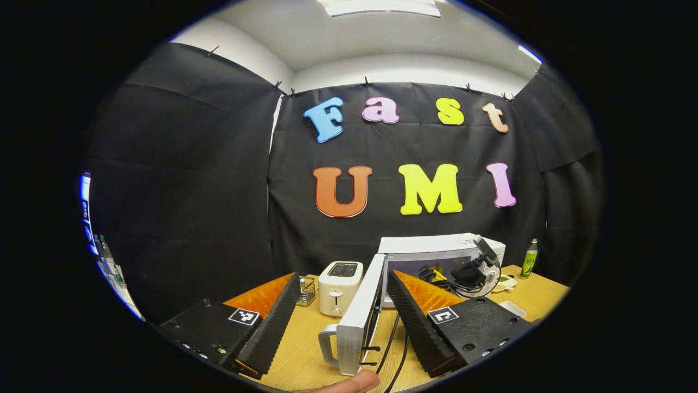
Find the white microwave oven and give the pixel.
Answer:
(436, 248)

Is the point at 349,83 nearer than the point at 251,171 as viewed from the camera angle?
No

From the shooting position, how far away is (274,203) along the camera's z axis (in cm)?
91.5

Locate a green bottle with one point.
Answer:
[527, 257]

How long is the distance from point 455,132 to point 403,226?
0.70 m

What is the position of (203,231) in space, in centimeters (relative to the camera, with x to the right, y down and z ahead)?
(-61.9, 16.2, 54.9)

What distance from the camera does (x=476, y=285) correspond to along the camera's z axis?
26.8 cm

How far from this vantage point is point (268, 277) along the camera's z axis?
83.0 cm

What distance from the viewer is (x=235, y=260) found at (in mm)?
675

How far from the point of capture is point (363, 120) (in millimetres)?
925

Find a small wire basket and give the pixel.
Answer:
(307,291)

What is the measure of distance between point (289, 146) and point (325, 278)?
0.82m

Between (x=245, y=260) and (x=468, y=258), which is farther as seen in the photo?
(x=245, y=260)

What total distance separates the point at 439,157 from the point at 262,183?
3.206 feet

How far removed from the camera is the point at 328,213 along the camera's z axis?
2.862 feet

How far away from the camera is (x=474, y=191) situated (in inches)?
29.26

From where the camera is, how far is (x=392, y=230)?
0.82 meters

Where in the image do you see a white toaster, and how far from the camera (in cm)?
(338, 279), 43.7 cm

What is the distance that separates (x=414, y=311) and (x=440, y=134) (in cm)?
103.0

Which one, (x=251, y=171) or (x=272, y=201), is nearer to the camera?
(x=251, y=171)

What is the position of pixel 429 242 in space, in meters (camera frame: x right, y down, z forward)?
(0.281, 0.169, 0.531)
